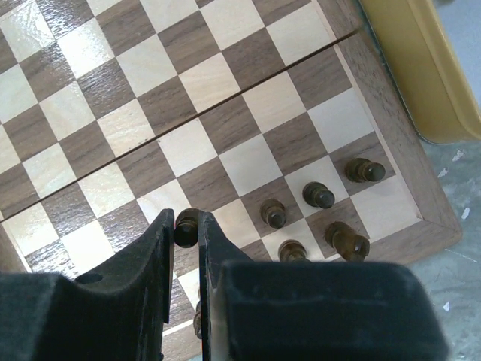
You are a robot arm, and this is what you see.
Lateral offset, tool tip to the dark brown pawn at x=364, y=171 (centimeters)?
Right: 9.6 cm.
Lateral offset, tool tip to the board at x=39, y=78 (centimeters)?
Left: 10.3 cm.
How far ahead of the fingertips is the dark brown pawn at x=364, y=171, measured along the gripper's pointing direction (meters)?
0.037 m.
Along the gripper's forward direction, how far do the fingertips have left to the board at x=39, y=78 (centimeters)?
10.9 cm.
